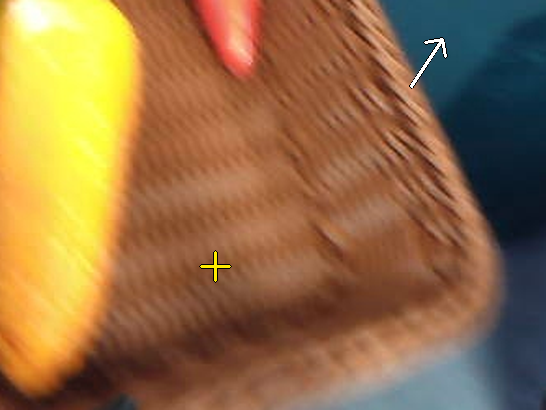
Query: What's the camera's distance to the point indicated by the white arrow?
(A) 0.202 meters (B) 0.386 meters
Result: (B)
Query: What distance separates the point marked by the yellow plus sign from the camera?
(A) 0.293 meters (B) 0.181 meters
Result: (A)
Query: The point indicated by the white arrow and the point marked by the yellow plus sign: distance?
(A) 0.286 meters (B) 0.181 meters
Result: (B)
